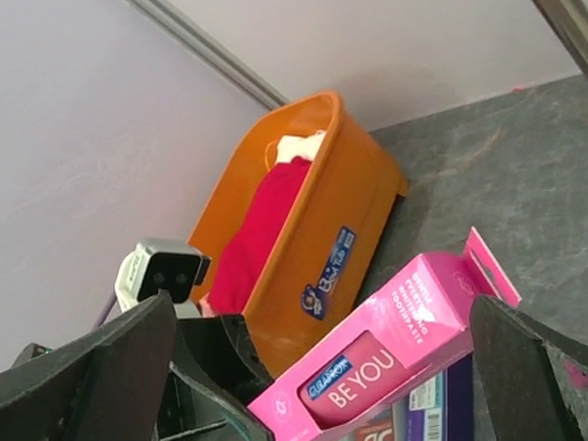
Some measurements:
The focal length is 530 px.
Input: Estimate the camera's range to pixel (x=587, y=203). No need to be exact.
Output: 20 inches
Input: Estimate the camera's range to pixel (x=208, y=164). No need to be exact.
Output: 35 inches
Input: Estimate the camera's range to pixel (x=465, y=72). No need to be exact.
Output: 27 inches
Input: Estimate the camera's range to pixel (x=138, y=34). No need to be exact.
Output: 33 inches
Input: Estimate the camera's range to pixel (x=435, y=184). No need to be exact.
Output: 28 inches
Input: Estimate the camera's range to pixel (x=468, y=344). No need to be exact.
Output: 8 inches
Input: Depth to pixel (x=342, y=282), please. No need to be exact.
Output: 26 inches
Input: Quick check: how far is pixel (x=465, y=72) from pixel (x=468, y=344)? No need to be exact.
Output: 22 inches
